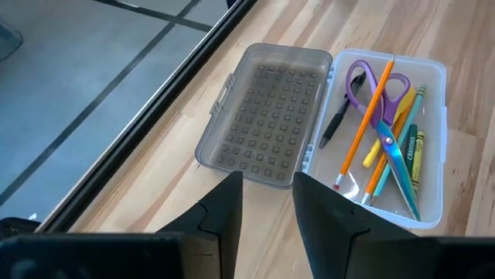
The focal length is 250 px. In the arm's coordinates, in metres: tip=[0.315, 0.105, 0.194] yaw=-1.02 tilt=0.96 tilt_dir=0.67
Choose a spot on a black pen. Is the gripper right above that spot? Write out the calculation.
Black pen: at (334, 122)
Where the gripper would land: (288, 261)
Offset right in the picture ≈ 0.074 m
Offset up in the picture ≈ 0.158 m
Picture right, in the arm's axes = (cos(yaw), sin(yaw)) = (cos(-1.02), sin(-1.02)) = (0.523, -0.852)
Picture up, in the arm's axes = (-sin(yaw), cos(yaw)) = (0.852, 0.523)
Move = offset right × picture right + offset up × picture up = 0.074 × (0.523, -0.852) + 0.158 × (0.852, 0.523) = (0.173, 0.020) m
New position = tip + move = (0.315, 0.105) + (0.173, 0.020) = (0.488, 0.125) m
Length of the move = √(0.173² + 0.020²) = 0.174 m
Lined up (within 0.02 m)? 0.174 ≥ 0.02, so no
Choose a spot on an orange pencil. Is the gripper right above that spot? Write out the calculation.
Orange pencil: at (363, 128)
Where the gripper would land: (288, 261)
Offset right in the picture ≈ 0.103 m
Offset up in the picture ≈ 0.139 m
Picture right, in the arm's axes = (cos(yaw), sin(yaw)) = (cos(-1.02), sin(-1.02)) = (0.523, -0.852)
Picture up, in the arm's axes = (-sin(yaw), cos(yaw)) = (0.852, 0.523)
Move = offset right × picture right + offset up × picture up = 0.103 × (0.523, -0.852) + 0.139 × (0.852, 0.523) = (0.172, -0.015) m
New position = tip + move = (0.315, 0.105) + (0.172, -0.015) = (0.487, 0.090) m
Length of the move = √(0.172² + (-0.015)²) = 0.173 m
Lined up (within 0.02 m)? 0.173 ≥ 0.02, so no
